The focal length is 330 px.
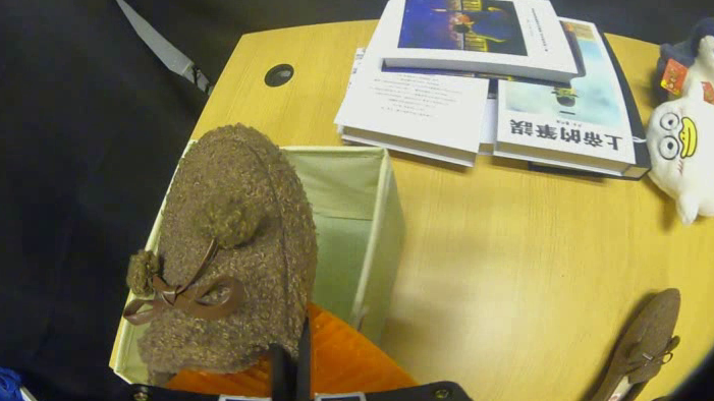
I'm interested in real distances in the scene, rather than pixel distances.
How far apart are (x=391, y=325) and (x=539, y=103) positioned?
320mm

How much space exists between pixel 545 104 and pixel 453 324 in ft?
0.939

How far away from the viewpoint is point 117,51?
21.77 inches

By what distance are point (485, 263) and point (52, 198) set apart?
82.4cm

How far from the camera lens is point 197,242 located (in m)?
0.116

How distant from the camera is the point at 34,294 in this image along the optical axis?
0.480 metres

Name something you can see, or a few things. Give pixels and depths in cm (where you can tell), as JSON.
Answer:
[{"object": "fuzzy brown shoe", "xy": [232, 244], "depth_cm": 11.3}, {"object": "desk", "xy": [517, 275], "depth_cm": 33.1}, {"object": "plush penguin", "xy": [696, 132]}, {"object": "open pale green storage box", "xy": [360, 224], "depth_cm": 38.6}]

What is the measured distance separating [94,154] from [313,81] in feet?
1.780

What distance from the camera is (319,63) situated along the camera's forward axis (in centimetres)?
53.5

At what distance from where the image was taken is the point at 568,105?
30.4cm

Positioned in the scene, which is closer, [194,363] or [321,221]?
[194,363]

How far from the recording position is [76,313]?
1.947ft

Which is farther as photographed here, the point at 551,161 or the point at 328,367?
the point at 551,161

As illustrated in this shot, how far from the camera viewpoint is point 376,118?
14.34 inches

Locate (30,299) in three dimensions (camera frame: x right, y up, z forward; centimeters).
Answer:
(-74.2, -30.3, 46.8)

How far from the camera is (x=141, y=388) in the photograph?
0.197 feet

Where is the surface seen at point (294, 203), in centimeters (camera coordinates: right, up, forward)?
(-2.4, -0.1, 12.8)

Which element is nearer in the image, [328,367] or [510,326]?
[328,367]
